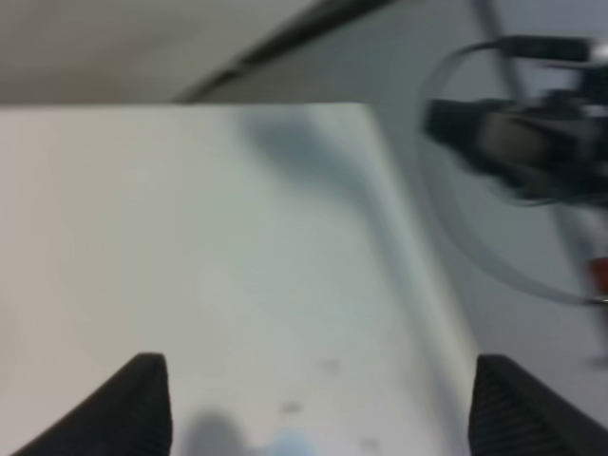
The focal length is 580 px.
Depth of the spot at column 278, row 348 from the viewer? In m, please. Depth: 0.355 meters.
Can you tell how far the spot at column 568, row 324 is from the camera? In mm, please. It's roughly 1178 millimeters from the lens.
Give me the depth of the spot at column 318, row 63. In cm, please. 121.8 centimeters.
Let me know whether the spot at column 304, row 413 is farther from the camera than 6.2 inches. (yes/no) Yes
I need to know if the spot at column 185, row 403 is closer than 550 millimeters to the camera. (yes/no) Yes
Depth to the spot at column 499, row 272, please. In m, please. It's roughly 1.168 meters from the lens.
